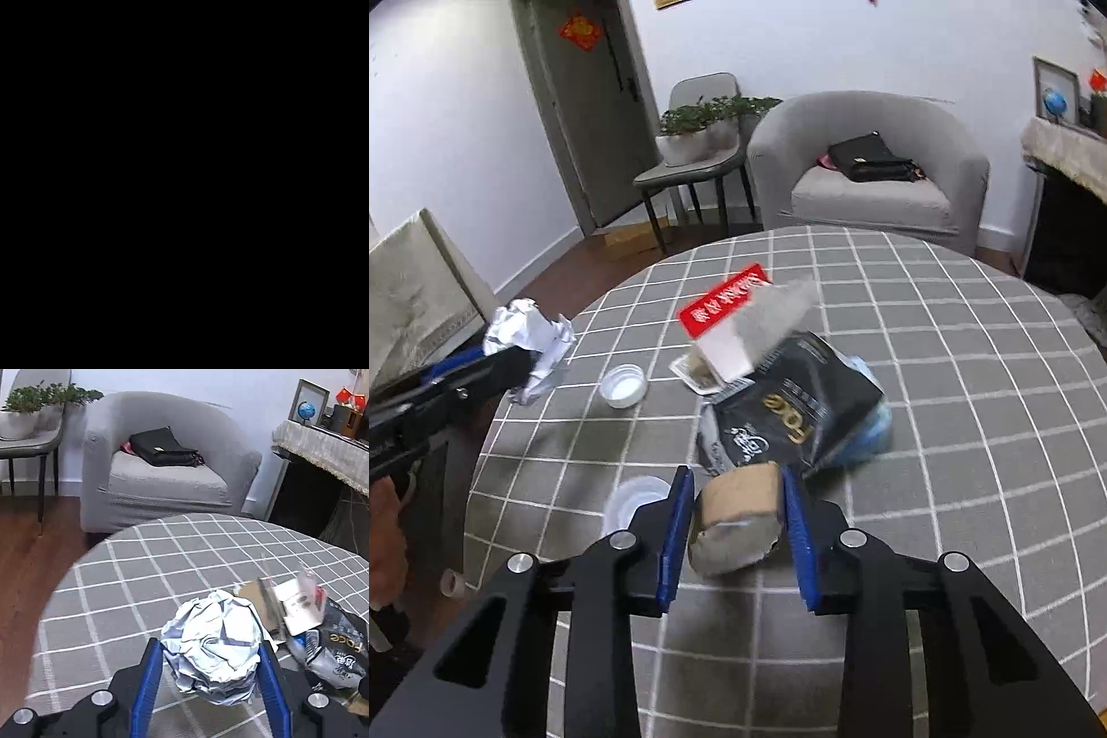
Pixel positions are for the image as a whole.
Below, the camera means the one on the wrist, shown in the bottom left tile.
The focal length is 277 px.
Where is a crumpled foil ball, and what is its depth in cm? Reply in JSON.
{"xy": [216, 645], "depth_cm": 11.0}
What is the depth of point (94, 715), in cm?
6.7
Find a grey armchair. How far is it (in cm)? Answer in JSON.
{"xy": [162, 467], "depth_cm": 109.9}
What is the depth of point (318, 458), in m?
1.25
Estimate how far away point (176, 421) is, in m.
1.31
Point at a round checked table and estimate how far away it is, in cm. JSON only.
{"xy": [166, 566], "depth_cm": 29.1}
